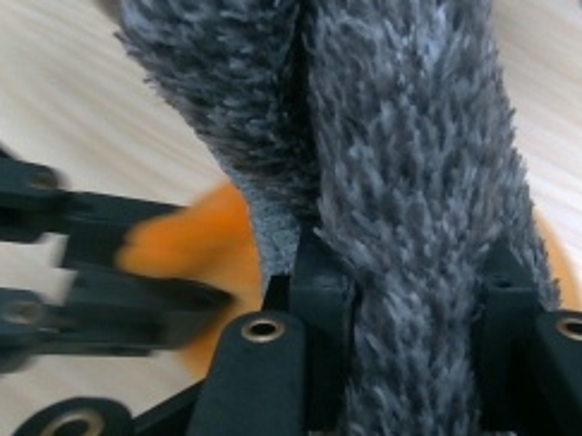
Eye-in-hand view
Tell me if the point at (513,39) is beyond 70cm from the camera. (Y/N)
N
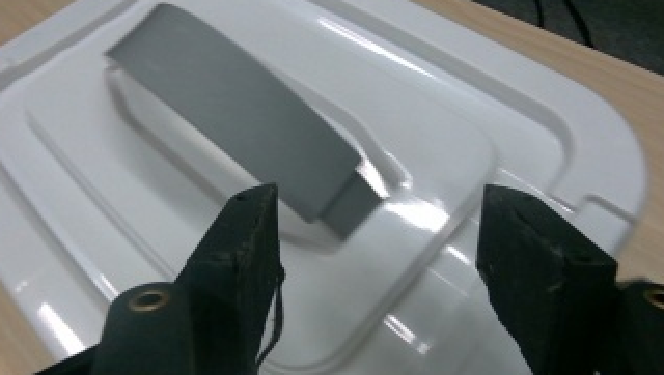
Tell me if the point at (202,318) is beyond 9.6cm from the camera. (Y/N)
N
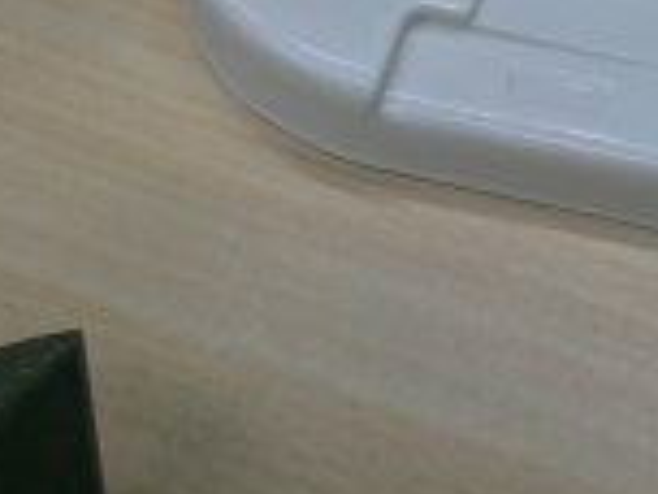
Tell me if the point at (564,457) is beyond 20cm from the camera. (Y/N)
N
